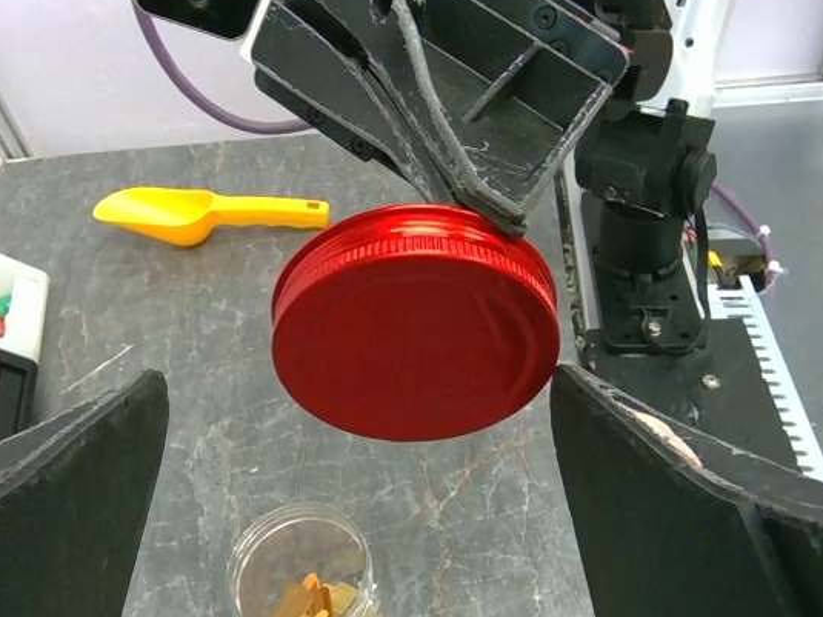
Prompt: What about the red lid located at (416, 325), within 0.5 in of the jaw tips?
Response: no

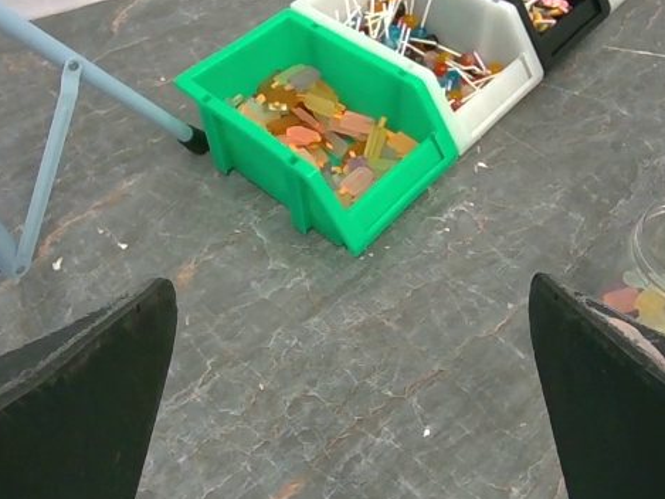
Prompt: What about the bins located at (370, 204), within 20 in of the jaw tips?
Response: yes

